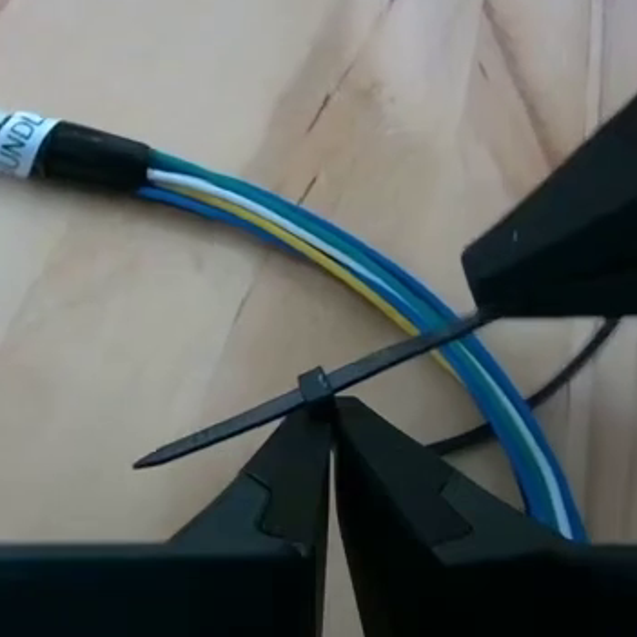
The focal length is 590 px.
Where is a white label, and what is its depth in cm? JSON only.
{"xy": [24, 131], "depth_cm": 14.5}
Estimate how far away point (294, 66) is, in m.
0.189
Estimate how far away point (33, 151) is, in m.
0.144
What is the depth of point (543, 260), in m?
0.105
